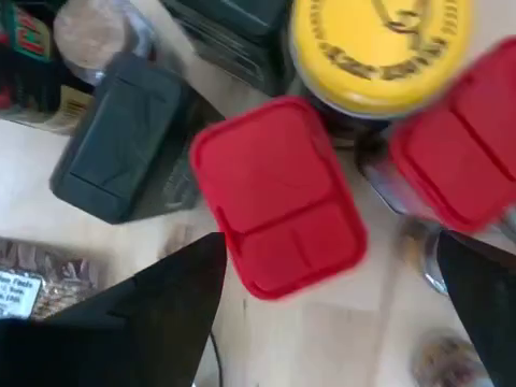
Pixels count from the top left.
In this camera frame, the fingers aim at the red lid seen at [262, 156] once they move up.
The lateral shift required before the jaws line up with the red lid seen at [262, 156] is 24 mm to the left.
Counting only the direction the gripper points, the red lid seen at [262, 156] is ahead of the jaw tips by 22 mm.
